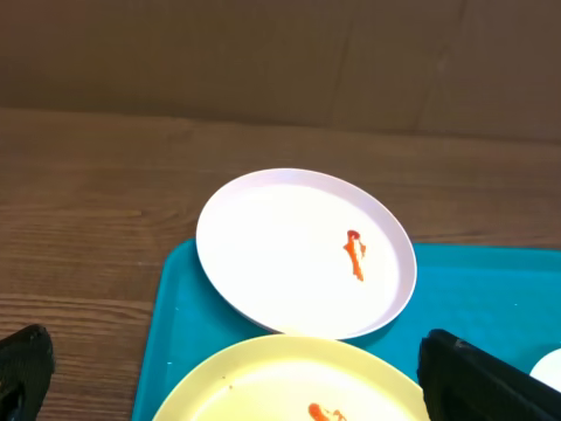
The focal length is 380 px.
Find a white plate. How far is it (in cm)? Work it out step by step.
Pixel: (293, 253)
Edge pixels: (196, 240), (414, 265)
Apparent size = sqrt((414 - 196)^2 + (265 - 240)^2) = 219 px
Actual size: about 18.3 cm
Distance = focal length * actual size / apparent size = 380 * 18.3 / 219 = 31.8 cm
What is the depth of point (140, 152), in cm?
49.9
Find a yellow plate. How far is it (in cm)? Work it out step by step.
Pixel: (269, 386)
Edge pixels: (185, 377), (407, 377)
Apparent size = 407 - 185 = 222 px
Actual size: about 13.8 cm
Distance = focal length * actual size / apparent size = 380 * 13.8 / 222 = 23.6 cm
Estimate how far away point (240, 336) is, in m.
0.280
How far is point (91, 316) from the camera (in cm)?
28.6
